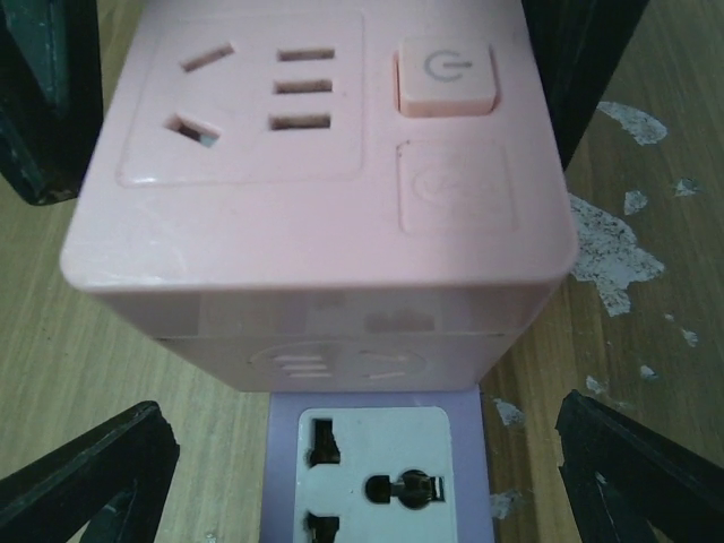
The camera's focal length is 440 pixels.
How should I move — left/right, up/down — so the gripper aims at the adapter at (322, 206), in meters?
=> Left by 0.005 meters, up by 0.056 meters
Is the target, the purple power strip, left or right of where the fingers are?
=> Right
